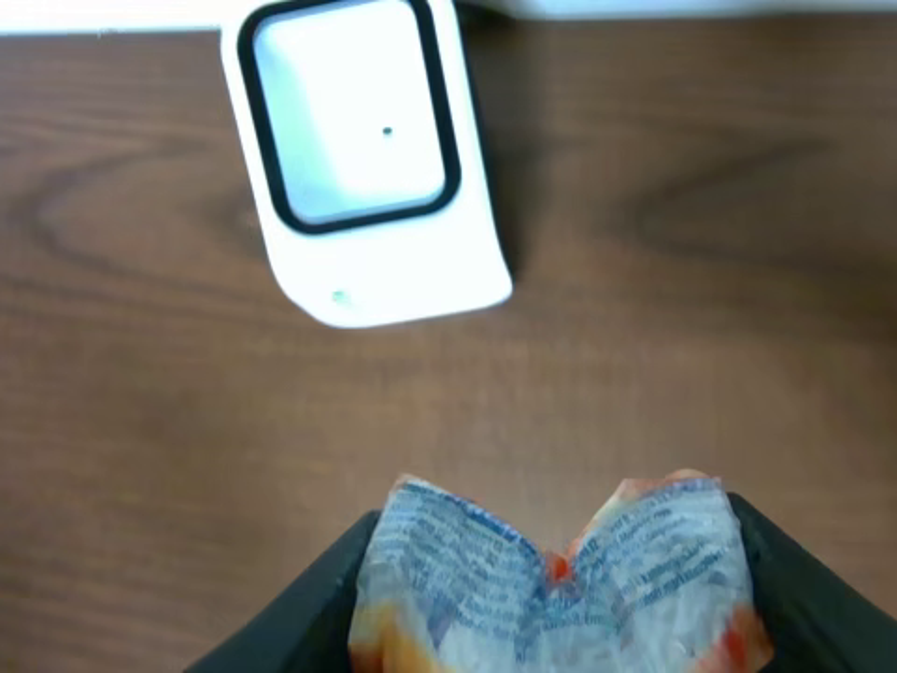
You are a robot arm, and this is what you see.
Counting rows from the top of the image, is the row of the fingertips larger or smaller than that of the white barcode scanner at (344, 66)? larger
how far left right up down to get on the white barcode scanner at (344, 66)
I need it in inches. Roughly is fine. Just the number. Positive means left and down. (3, -3)
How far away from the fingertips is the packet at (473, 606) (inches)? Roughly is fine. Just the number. 1
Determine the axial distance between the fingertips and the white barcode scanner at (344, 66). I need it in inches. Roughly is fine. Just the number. 6
